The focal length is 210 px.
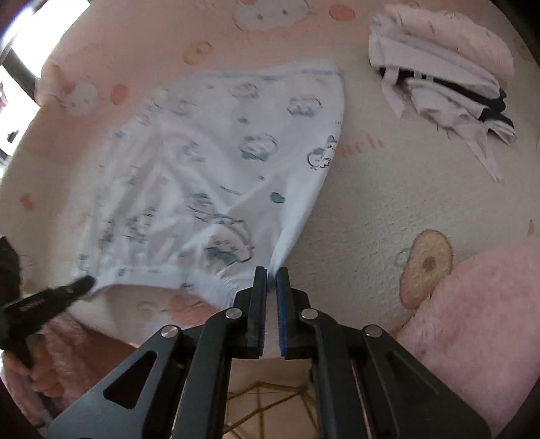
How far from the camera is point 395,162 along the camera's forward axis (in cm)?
18.8

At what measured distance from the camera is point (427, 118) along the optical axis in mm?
190

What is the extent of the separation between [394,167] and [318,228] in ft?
0.36

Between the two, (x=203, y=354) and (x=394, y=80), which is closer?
(x=203, y=354)

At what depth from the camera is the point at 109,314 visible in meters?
0.20

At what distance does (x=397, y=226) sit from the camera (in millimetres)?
167

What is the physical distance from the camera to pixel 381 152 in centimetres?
19.6

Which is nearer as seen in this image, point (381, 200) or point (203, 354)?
point (203, 354)

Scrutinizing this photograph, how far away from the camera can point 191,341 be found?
0.07m

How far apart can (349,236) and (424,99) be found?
21.3cm

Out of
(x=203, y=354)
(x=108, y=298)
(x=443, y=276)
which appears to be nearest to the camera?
(x=203, y=354)

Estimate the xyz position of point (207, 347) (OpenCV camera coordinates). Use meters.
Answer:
(-0.021, 0.042, 0.061)

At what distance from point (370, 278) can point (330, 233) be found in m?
0.05

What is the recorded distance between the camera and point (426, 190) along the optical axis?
0.17 m

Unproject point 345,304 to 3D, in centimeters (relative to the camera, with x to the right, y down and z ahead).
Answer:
(6.5, 6.6, 15.7)

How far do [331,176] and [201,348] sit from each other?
0.625ft

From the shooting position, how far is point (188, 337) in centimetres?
7.2
